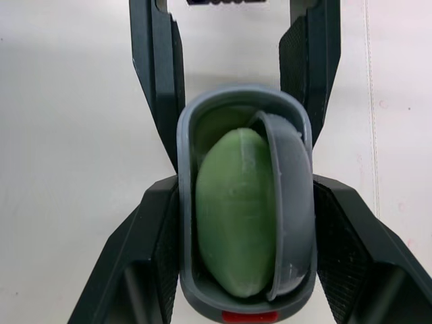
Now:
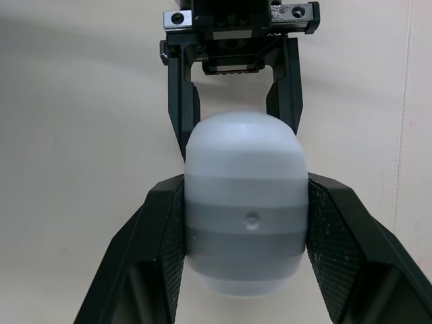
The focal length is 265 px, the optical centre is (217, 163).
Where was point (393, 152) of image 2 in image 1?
[367, 135]
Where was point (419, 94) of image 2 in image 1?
[384, 72]
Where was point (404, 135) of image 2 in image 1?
[375, 115]
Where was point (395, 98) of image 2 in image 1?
[361, 78]
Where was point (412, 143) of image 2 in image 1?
[384, 123]
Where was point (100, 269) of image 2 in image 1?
on the gripper
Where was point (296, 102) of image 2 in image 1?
moved
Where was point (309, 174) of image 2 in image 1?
on the gripper
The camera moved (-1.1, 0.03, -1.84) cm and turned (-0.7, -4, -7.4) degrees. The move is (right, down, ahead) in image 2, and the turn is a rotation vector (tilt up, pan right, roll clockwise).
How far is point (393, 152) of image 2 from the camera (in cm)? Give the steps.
In image 1: (367, 135)
Lens distortion: small
With the camera's turn undone = (367, 135) rotated by (0.7, 4, 7.4) degrees = (395, 152)
Parallax in x = 395 − 393 = 2 px, too small to triangulate
Estimated depth ≈ 22.7 cm
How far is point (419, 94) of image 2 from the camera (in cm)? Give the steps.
In image 1: (384, 72)
Lens distortion: small
With the camera's turn undone = (384, 72) rotated by (0.7, 4, 7.4) degrees = (423, 88)
Parallax in y = 88 − 94 = -6 px, too small to triangulate
Estimated depth ≈ 23.4 cm
